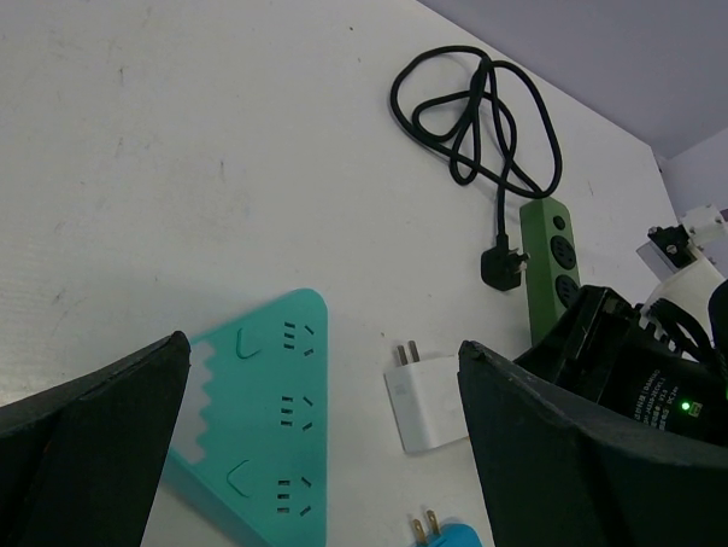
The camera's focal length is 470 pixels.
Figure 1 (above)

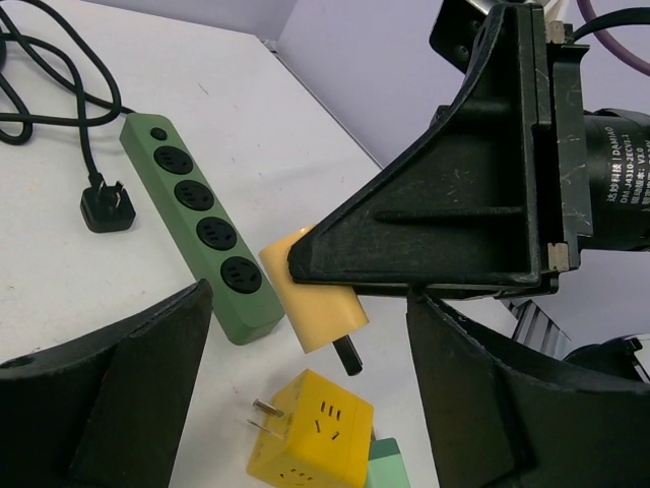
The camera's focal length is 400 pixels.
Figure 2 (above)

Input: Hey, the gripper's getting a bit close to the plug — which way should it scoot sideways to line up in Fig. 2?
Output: Left
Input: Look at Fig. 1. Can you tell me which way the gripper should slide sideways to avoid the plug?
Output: Left
